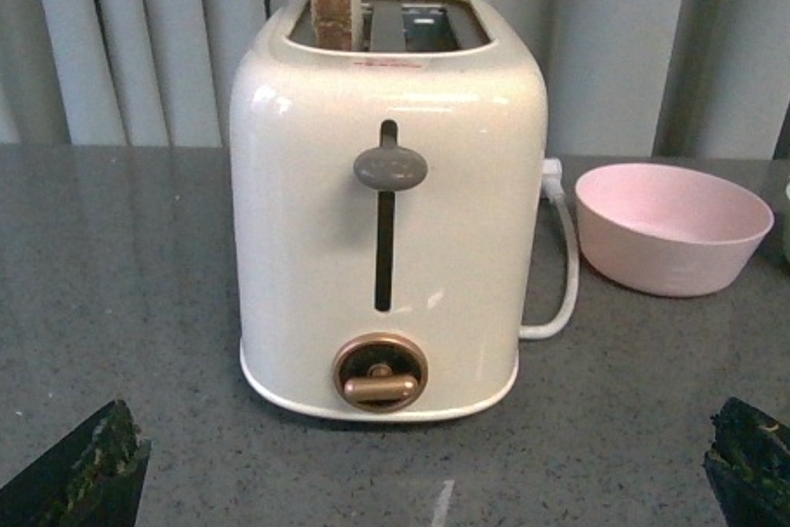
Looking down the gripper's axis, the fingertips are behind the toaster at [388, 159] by 13.4 cm.
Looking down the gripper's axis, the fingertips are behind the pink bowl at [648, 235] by 27.1 cm.
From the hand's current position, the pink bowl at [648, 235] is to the right.
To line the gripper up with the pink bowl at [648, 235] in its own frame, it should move 16.1 cm right and 11.3 cm down.
